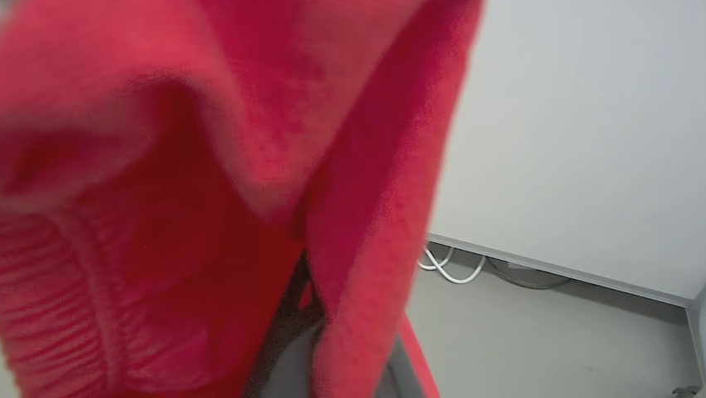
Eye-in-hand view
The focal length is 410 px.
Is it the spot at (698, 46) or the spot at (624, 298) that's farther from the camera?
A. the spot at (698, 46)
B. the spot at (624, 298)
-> B. the spot at (624, 298)
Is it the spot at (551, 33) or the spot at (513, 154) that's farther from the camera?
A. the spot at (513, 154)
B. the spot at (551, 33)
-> A. the spot at (513, 154)
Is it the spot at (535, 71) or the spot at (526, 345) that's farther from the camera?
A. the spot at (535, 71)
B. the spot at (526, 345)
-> B. the spot at (526, 345)
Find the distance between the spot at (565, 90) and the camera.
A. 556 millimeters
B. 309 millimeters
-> A. 556 millimeters
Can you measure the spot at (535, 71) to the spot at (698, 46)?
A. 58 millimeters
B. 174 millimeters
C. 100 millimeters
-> B. 174 millimeters
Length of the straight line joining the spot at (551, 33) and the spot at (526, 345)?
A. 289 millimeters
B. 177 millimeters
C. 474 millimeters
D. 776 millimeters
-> C. 474 millimeters
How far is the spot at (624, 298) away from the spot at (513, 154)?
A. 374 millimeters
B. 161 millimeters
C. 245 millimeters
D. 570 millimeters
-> A. 374 millimeters
